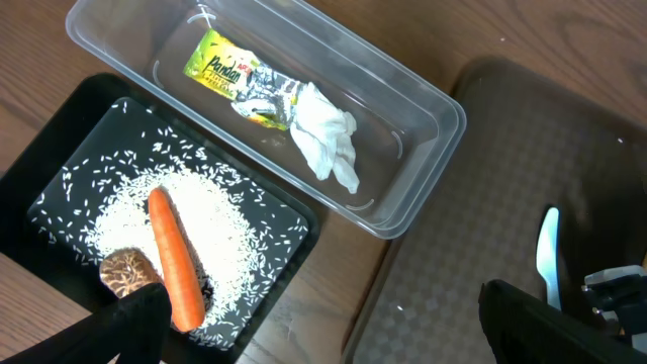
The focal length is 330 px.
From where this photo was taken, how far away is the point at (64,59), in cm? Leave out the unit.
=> 35.1
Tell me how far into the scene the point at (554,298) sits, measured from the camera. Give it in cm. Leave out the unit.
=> 36.0
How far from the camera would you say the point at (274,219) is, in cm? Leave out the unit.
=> 34.7
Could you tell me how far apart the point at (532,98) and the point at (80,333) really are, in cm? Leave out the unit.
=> 45.3
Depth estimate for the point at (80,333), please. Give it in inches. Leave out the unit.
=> 2.5
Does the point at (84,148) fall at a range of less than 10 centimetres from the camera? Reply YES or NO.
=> NO.
